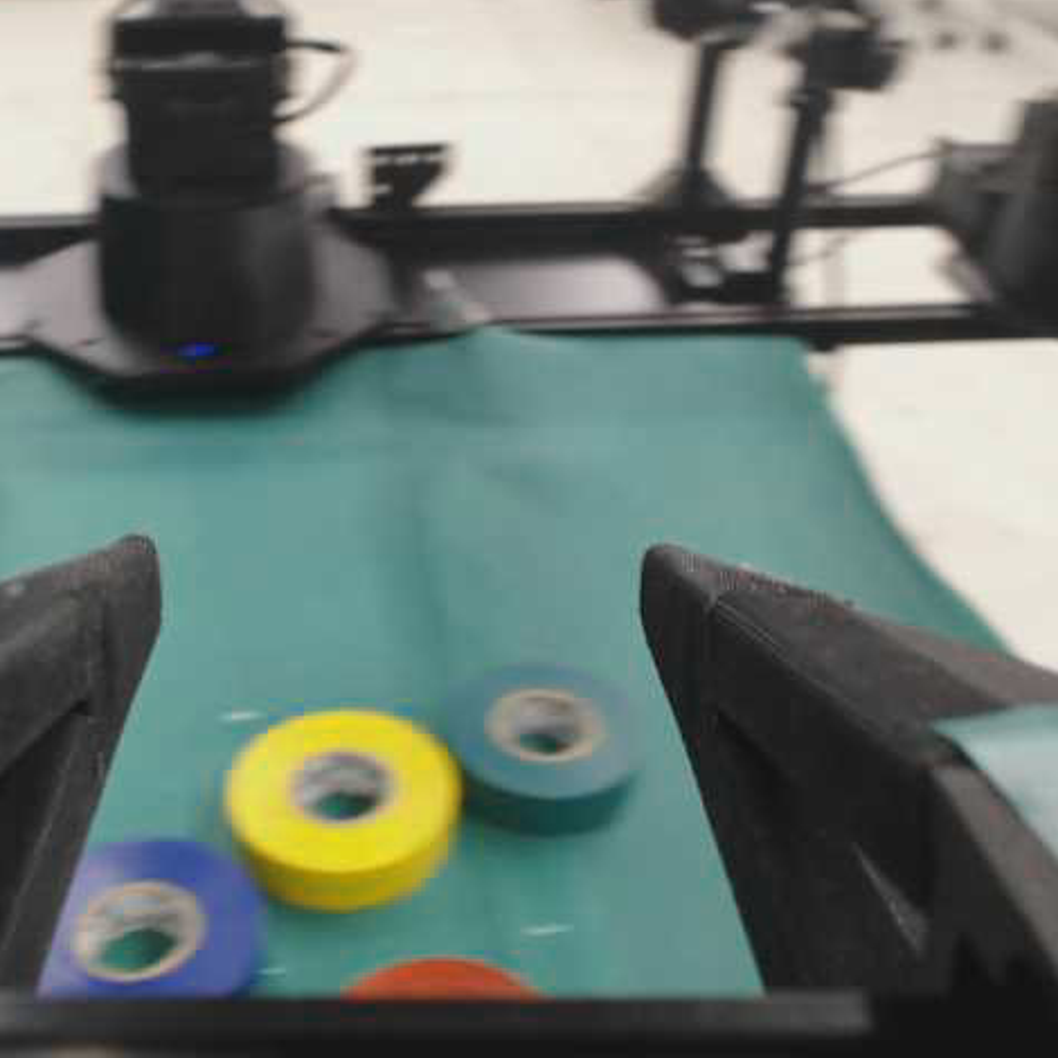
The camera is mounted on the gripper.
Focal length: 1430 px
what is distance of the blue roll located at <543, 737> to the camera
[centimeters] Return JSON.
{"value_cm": 52.9}
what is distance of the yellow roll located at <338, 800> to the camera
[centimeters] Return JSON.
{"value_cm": 50.8}
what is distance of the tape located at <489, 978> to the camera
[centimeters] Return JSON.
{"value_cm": 42.3}
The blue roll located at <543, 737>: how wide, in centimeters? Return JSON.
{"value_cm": 6.6}
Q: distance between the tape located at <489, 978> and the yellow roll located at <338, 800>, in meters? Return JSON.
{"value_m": 0.104}
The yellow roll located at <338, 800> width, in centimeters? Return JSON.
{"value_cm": 7.6}
